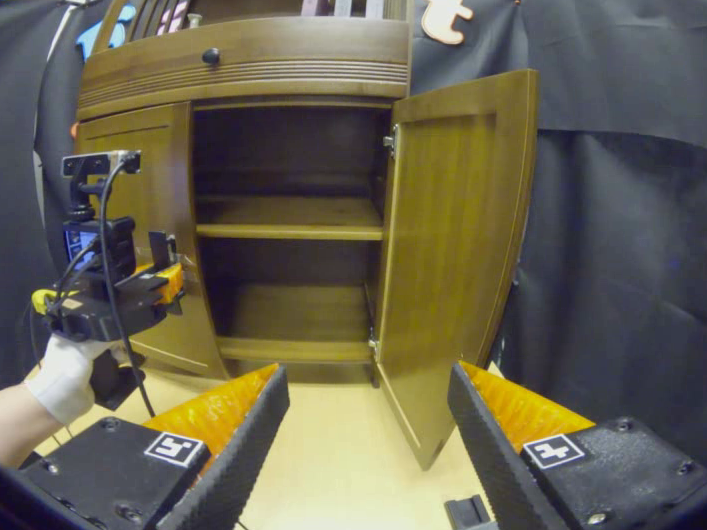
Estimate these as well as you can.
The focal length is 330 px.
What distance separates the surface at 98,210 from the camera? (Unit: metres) 0.373
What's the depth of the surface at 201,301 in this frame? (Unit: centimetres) 47.4
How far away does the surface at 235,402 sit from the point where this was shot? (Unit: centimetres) 11.4
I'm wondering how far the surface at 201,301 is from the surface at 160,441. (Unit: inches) 17.5
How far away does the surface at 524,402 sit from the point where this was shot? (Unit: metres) 0.101
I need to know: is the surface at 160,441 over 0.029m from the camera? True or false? True.
